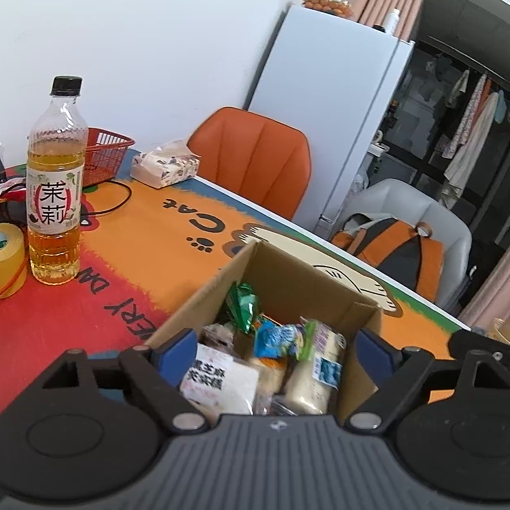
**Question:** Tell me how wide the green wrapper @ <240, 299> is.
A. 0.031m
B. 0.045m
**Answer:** A

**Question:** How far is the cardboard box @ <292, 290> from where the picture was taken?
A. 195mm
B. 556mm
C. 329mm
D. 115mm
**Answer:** C

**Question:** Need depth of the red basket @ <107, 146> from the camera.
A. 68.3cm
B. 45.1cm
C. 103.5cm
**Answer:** B

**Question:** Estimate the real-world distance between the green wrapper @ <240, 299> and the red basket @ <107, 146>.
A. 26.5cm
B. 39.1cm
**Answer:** B

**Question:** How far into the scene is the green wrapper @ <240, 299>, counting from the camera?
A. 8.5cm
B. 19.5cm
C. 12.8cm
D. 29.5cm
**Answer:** D

